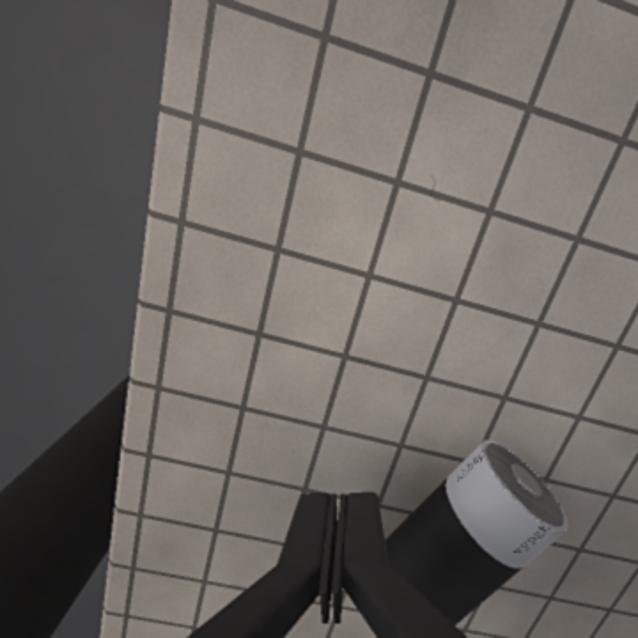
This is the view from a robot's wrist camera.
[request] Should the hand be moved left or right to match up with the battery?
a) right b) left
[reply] a
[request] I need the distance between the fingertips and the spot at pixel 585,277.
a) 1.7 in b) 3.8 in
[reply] b
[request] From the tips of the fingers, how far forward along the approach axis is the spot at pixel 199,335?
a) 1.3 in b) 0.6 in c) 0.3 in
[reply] a
